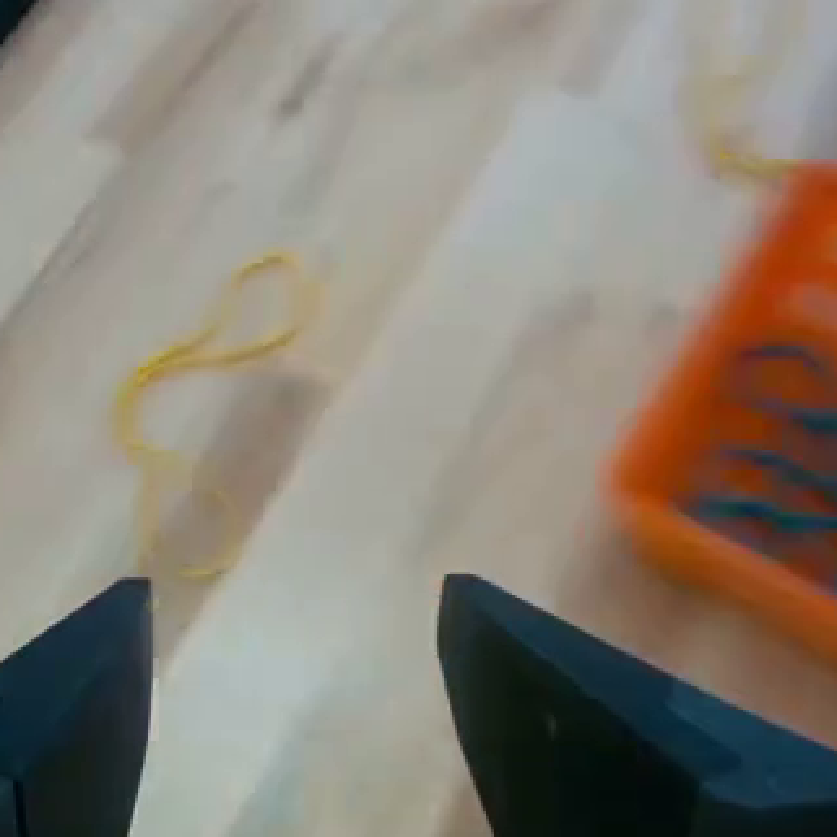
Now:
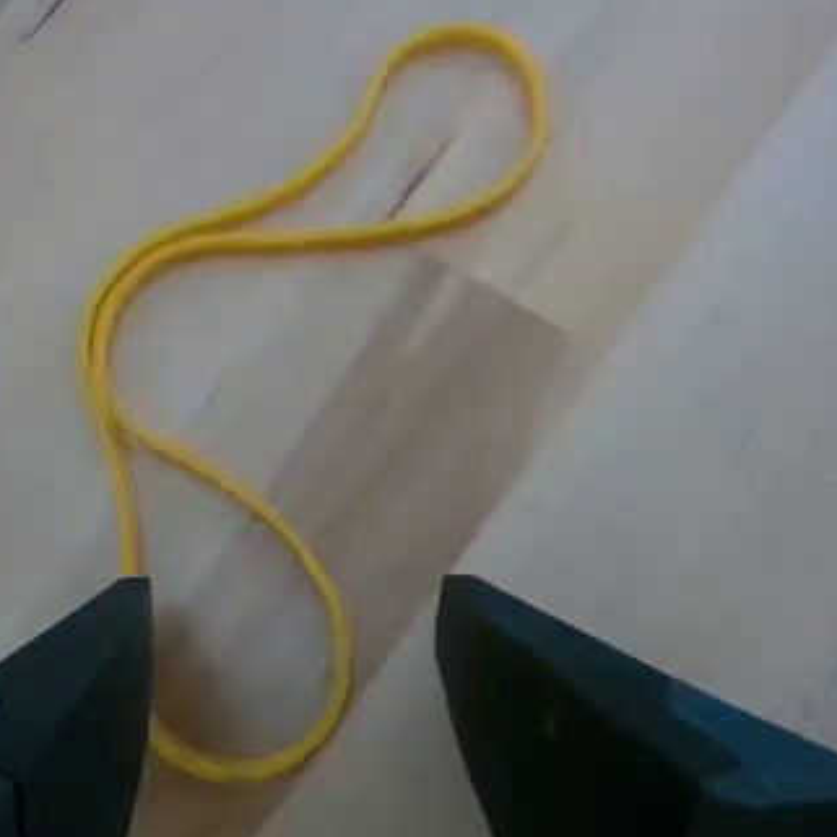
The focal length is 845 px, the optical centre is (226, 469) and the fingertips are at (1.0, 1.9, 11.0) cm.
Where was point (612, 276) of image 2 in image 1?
[344, 358]
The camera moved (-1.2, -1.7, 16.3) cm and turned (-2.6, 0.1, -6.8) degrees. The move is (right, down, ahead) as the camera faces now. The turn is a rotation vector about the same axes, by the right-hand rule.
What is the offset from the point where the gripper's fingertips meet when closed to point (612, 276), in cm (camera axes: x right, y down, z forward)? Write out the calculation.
In image 1: (344, 358)
Lens distortion: small
Corrected for the turn = (344, 358) rotated by (2.6, -0.1, 6.8) degrees = (358, 334)
Disparity in x = 358 - 612 = -254 px
Pixels from centre = 358 - 226 = 132 px
Depth = (focal length * move right - pixels from centre * move ahead) / disparity = (845 * (-1.2) - 132 * 16.3) / (-254) = (-1014 - 2151.6) / (-254) = -3165.6 / (-254) = 12.5 cm
Right of the camera = (x - centre x) * depth / focal length = (612 - 226) * 12.5 / 845 = 5.7 cm
Down from the camera = (y - centre y) * depth / focal length = (276 - 469) * 12.5 / 845 = -2.9 cm
Offset = (right, down, depth) - fingertips = (5.7, -2.9, 12.5) - (1.0, 1.9, 11.0) = (4.7, -4.8, 1.5) cm
Would closing now pinch that exact spot? no
